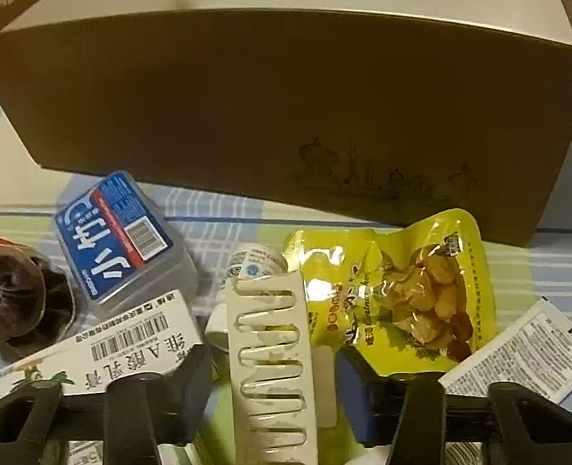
How much farther into the scene does the blue-labelled plastic case at x=120, y=240 lie than the white sachet at x=521, y=363? [cm]
4.4cm.

the ointment carton at x=123, y=356 further from lens than the white hair clip at x=270, y=375
Write 1 for yes and 0 for no.
1

Determine whether the dark scrunchie at x=14, y=297 is positioned at a distance of less than 8.7cm from the camera. Write 1 for yes and 0 for no.
0

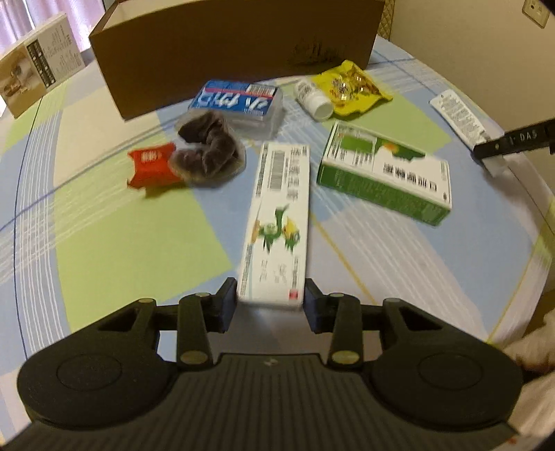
the open brown cardboard box at x=236, y=52 further from lens than the green-and-white box at x=385, y=173
Write 1 for yes and 0 for no.
1

Determine whether the long white box at x=278, y=222 is positioned at a distance of less than 25cm from the camera. Write 1 for yes and 0 for no.
1

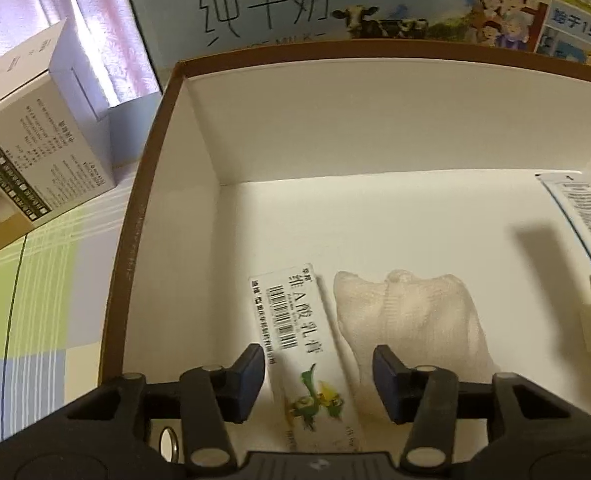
the carton at x=307, y=344 further from lens than the cloth pouch at x=408, y=324
Write 1 for yes and 0 for no.
1

Determine whether the box at x=142, y=225 is positioned at a distance of less than 20cm from the camera. Write 1 for yes and 0 for no.
1

